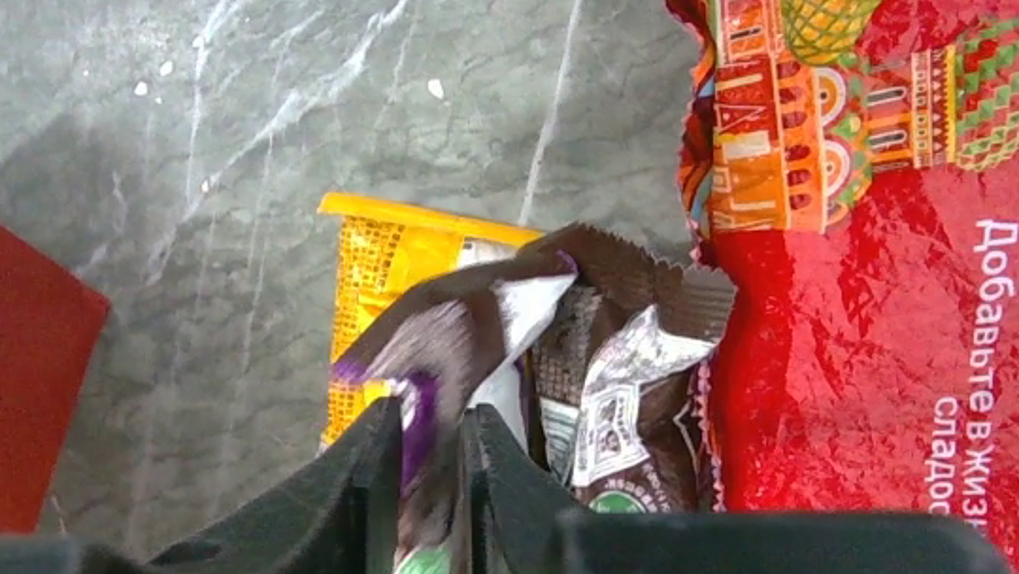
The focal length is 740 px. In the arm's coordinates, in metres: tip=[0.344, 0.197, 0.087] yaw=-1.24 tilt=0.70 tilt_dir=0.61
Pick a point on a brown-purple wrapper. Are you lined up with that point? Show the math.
Brown-purple wrapper: pixel (450, 352)
Going straight down, the gripper lands at: (447, 410)
Offset right in the picture: about 0.001 m
Offset up in the picture: about 0.013 m
Picture right, in the arm's axes = (cos(yaw), sin(yaw)) = (cos(-1.24), sin(-1.24)) = (0.325, -0.946)
Picture up, in the arm's axes = (-sin(yaw), cos(yaw)) = (0.946, 0.325)
Move = offset right * picture right + offset up * picture up = 0.001 * (0.325, -0.946) + 0.013 * (0.946, 0.325) = (0.013, 0.003) m
Goal = tip + move = (0.344, 0.197) + (0.013, 0.003) = (0.357, 0.200) m
Distance to move = sqrt(0.013^2 + 0.003^2) = 0.013 m
Lined up (within 0.02 m)? 0.013 < 0.02, so yes
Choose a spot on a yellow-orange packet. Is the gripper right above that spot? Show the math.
Yellow-orange packet: pixel (393, 253)
Going straight down, the gripper lands at: (447, 410)
Offset right in the picture: about -0.026 m
Offset up in the picture: about 0.025 m
Picture right, in the arm's axes = (cos(yaw), sin(yaw)) = (cos(-1.24), sin(-1.24)) = (0.325, -0.946)
Picture up, in the arm's axes = (-sin(yaw), cos(yaw)) = (0.946, 0.325)
Move = offset right * picture right + offset up * picture up = -0.026 * (0.325, -0.946) + 0.025 * (0.946, 0.325) = (0.015, 0.033) m
Goal = tip + move = (0.344, 0.197) + (0.015, 0.033) = (0.359, 0.230) m
Distance to move = sqrt(0.015^2 + 0.033^2) = 0.036 m
Lined up (within 0.02 m)? 0.036 >= 0.02, so no
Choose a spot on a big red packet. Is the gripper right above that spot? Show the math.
Big red packet: pixel (865, 295)
Going straight down, the gripper lands at: (447, 410)
Offset right in the picture: about 0.079 m
Offset up in the picture: about 0.025 m
Picture right, in the arm's axes = (cos(yaw), sin(yaw)) = (cos(-1.24), sin(-1.24)) = (0.325, -0.946)
Picture up, in the arm's axes = (-sin(yaw), cos(yaw)) = (0.946, 0.325)
Move = offset right * picture right + offset up * picture up = 0.079 * (0.325, -0.946) + 0.025 * (0.946, 0.325) = (0.049, -0.067) m
Goal = tip + move = (0.344, 0.197) + (0.049, -0.067) = (0.393, 0.130) m
Distance to move = sqrt(0.049^2 + (-0.067)^2) = 0.083 m
Lined up (within 0.02 m)? 0.083 >= 0.02, so no
